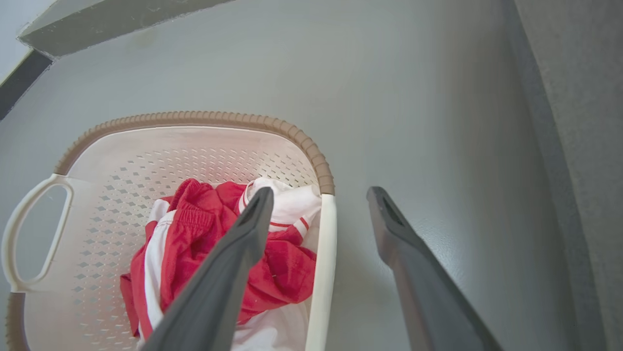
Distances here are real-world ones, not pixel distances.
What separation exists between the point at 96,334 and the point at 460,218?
410 millimetres

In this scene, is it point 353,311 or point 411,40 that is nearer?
point 353,311

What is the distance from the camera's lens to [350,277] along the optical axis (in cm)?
26.9

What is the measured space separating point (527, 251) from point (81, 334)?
45.8 centimetres

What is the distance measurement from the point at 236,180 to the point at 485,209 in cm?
29.1

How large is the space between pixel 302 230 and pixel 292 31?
358 millimetres

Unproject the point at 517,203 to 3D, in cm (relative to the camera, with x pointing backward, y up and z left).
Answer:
(-24.5, -3.1, -21.6)

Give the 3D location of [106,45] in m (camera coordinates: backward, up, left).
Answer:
(-0.595, 0.338, 0.541)

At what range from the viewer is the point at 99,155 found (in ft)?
0.838

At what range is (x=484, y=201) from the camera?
10.07 inches

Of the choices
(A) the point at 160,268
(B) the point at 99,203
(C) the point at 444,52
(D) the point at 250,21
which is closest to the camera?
(A) the point at 160,268

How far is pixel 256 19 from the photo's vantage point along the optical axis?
46.1 centimetres

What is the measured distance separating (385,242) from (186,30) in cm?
62.4

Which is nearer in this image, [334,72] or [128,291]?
[128,291]

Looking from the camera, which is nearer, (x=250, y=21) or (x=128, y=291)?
(x=128, y=291)

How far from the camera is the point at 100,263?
275 millimetres

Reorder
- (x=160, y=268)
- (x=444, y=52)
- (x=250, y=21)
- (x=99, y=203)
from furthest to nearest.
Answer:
(x=250, y=21), (x=444, y=52), (x=99, y=203), (x=160, y=268)

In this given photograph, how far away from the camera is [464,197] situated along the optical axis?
0.263 m

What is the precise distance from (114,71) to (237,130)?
557 millimetres

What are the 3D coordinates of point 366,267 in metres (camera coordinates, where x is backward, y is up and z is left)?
(-0.269, -0.106, -0.061)

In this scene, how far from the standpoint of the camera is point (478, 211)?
254 millimetres

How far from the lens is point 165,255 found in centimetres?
21.8

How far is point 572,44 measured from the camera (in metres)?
0.128
